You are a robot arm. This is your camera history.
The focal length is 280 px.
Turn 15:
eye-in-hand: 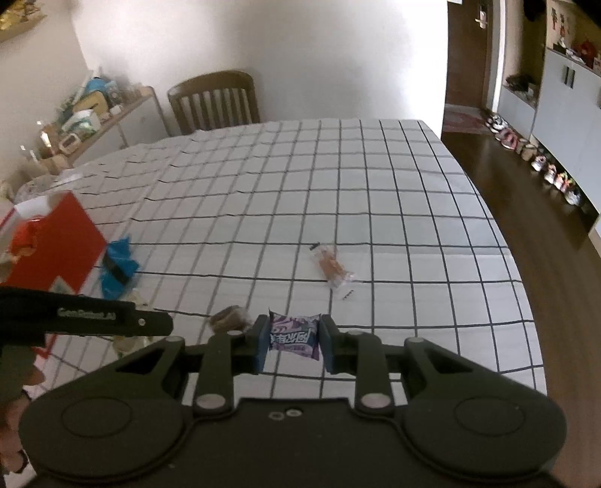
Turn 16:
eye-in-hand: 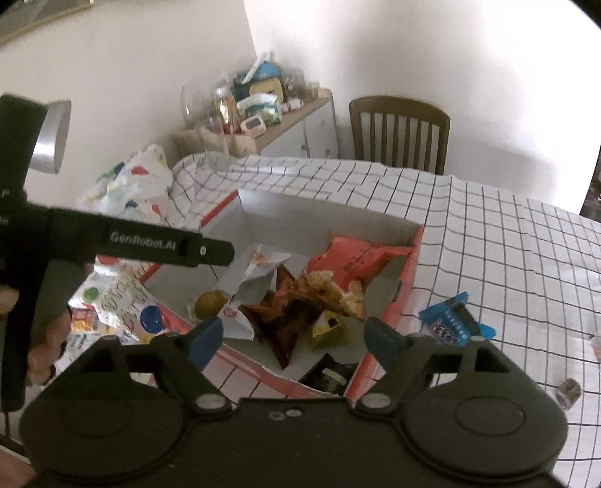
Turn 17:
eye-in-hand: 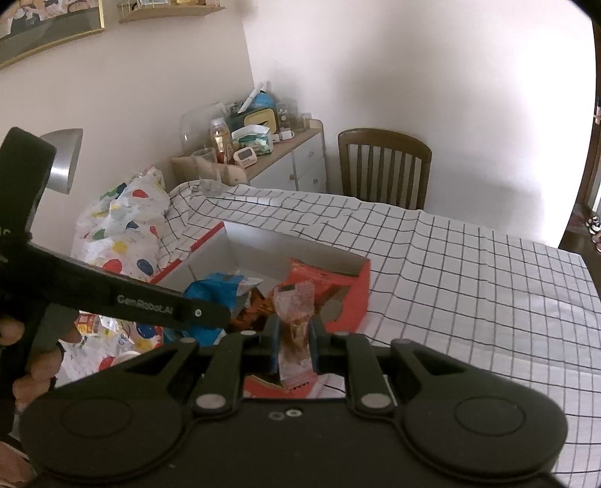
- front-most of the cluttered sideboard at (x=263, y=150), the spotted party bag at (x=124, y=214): The spotted party bag
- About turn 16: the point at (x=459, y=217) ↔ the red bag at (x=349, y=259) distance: 31.5 centimetres
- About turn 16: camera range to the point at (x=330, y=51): 95.1 centimetres
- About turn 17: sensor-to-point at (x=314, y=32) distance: 93.4 centimetres
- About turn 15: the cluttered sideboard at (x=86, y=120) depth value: 72.4 centimetres
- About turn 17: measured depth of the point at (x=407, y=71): 88.4 centimetres
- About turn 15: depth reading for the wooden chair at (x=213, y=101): 104.2 centimetres
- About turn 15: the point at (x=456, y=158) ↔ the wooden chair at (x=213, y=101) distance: 161.4 centimetres
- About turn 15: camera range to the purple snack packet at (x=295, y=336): 12.6 centimetres
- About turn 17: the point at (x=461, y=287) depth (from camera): 42.9 centimetres
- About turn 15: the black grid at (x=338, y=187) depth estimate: 35.1 centimetres
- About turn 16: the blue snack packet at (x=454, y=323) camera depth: 27.0 centimetres
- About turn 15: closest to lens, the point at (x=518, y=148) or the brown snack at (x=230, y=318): The brown snack at (x=230, y=318)
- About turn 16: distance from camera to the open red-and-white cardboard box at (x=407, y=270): 24.7 centimetres
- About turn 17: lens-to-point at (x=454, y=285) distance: 43.5 centimetres
